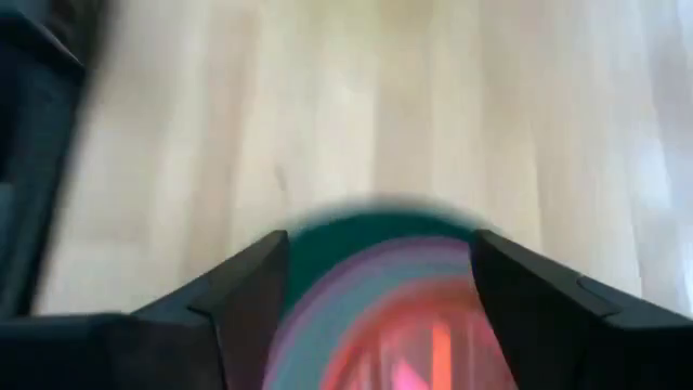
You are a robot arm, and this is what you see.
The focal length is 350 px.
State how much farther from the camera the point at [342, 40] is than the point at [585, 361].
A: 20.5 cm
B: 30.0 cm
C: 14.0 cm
A
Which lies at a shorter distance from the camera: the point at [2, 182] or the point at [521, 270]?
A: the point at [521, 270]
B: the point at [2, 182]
A
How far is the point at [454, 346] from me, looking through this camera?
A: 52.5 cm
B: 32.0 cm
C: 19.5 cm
C
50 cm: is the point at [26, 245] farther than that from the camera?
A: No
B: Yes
A
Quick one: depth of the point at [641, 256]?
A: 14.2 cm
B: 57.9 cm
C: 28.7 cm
C
